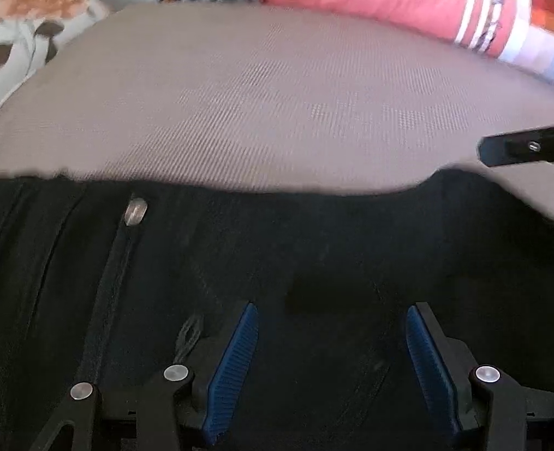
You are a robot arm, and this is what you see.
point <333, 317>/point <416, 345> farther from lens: point <333, 317>
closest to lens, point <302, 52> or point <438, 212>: point <438, 212>
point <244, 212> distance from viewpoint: 16 centimetres
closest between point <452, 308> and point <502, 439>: point <502, 439>
